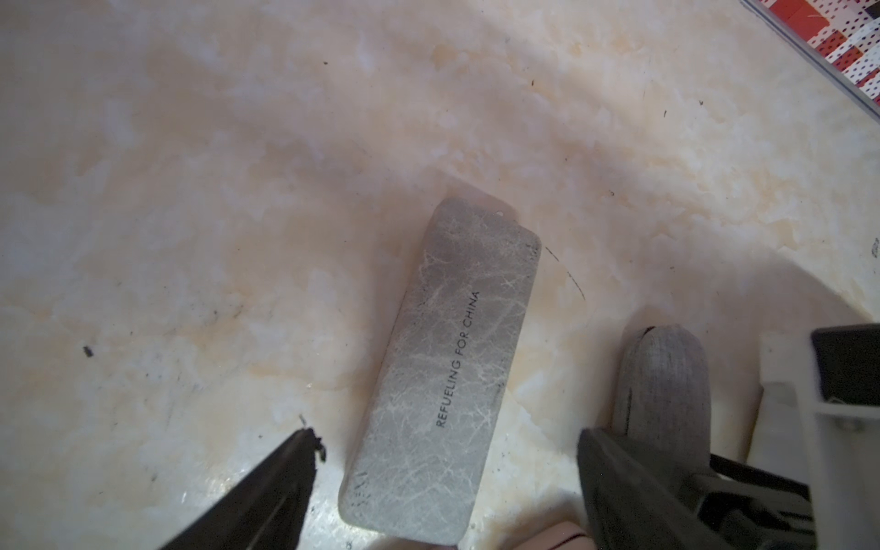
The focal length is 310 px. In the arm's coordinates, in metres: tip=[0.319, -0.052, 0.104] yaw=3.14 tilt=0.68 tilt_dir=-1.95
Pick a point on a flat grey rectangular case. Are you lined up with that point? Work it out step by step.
Flat grey rectangular case: pixel (447, 362)
Going straight down, the gripper lands at: (408, 402)
Offset right in the image ≈ 0.020 m
Offset up in the image ≈ 0.017 m
Image right, in the arm's axes = (cos(yaw), sin(yaw)) = (cos(3.14), sin(3.14)) = (-1.000, 0.002)
Image up, in the arm's axes = (-sin(yaw), cos(yaw)) = (-0.002, -1.000)
Move = offset right × image right + offset up × image up = 0.020 × (-1.000, 0.002) + 0.017 × (-0.002, -1.000) = (-0.020, -0.017) m
Target = tip + move = (0.319, -0.052) + (-0.020, -0.017) = (0.299, -0.069) m
Length of the move = √((-0.020)² + (-0.017)²) = 0.026 m
Lined up (within 0.02 m)? 0.026 ≥ 0.02, so no
